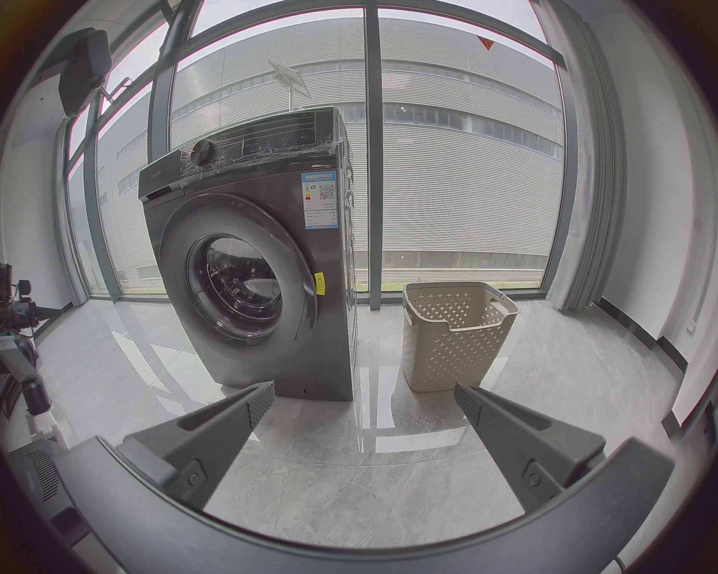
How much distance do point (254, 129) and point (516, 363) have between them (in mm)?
1229

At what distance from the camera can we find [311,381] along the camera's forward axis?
57.9cm

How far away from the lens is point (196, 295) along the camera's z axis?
0.462m

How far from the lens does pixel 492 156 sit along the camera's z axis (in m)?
0.881

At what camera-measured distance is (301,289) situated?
1.421 ft

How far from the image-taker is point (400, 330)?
1.014 metres

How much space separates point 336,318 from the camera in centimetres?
46.3

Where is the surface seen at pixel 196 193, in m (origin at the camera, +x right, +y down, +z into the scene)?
(-0.368, -0.209, 0.333)

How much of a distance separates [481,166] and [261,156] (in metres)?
1.186

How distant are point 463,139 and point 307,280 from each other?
115.9 centimetres

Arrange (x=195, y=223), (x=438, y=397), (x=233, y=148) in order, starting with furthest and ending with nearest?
1. (x=438, y=397)
2. (x=195, y=223)
3. (x=233, y=148)

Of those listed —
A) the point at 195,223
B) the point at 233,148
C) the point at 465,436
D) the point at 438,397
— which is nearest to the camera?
the point at 233,148

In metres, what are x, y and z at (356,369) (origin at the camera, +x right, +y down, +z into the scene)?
(-0.013, 0.350, 0.780)

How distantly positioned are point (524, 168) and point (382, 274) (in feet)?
3.888

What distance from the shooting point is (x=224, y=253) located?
431 millimetres

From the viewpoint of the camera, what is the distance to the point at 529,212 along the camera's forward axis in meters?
1.011

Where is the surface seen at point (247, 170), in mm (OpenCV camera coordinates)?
(-219, -227, 314)

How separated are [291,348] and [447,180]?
1146 millimetres

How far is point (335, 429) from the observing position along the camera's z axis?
545mm

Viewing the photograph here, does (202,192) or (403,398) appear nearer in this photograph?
(202,192)

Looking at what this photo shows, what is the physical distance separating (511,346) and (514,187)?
97.9 cm

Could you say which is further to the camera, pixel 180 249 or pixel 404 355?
pixel 404 355

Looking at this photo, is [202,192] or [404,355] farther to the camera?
[404,355]
